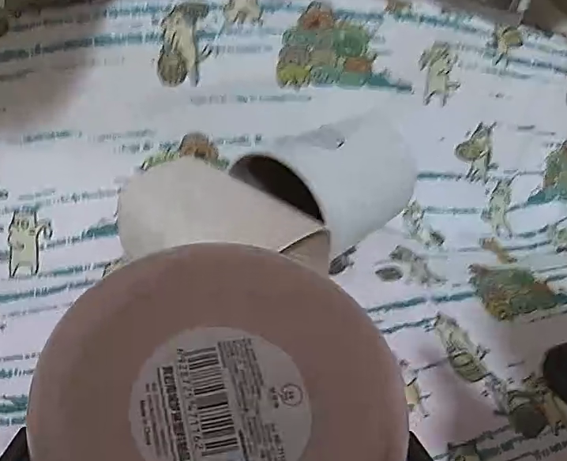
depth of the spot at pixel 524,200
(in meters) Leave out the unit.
0.434
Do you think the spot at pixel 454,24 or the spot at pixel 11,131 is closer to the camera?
spot at pixel 11,131
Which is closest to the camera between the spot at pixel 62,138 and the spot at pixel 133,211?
spot at pixel 133,211
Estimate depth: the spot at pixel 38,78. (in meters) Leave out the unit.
0.265
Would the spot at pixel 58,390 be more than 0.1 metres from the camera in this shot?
nope
